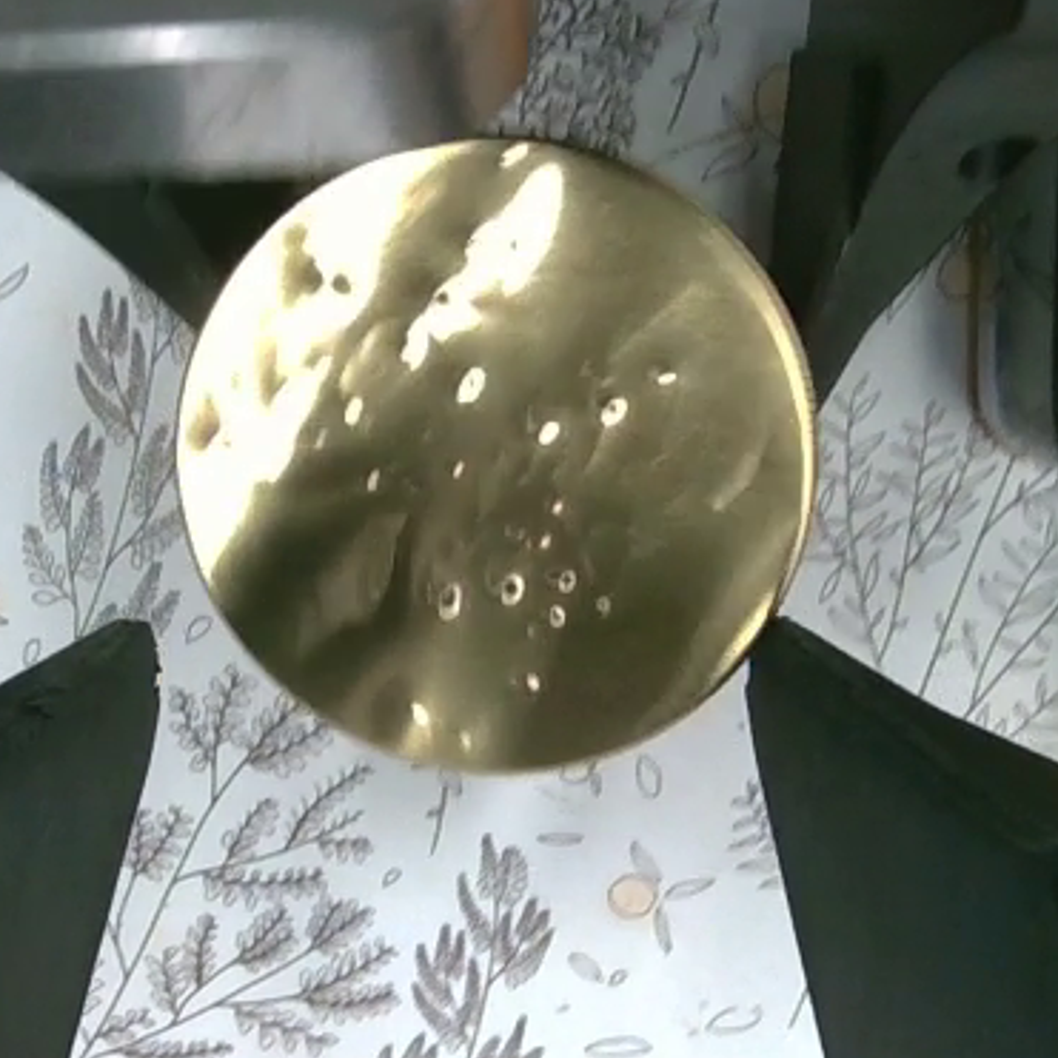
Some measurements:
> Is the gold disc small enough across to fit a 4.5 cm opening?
No
